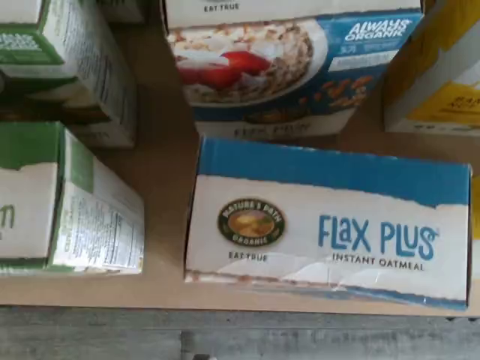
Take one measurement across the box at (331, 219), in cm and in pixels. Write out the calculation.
Real size ≈ 6.3 cm
Edge pixels: (324, 293), (339, 152)
Size in pixels = √((339 - 324)² + (293 - 152)²) = 142 px
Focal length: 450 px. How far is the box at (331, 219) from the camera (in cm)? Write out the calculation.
Distance = focal length · real size / size in pixels = 450 · 6.3 / 142 = 20.0 cm
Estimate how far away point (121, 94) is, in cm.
35.8
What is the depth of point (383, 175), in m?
0.204
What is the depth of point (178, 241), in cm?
39.8
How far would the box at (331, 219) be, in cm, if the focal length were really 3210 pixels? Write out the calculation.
Distance = focal length · real size / size in pixels = 3210 · 6.3 / 142 = 142.4 cm
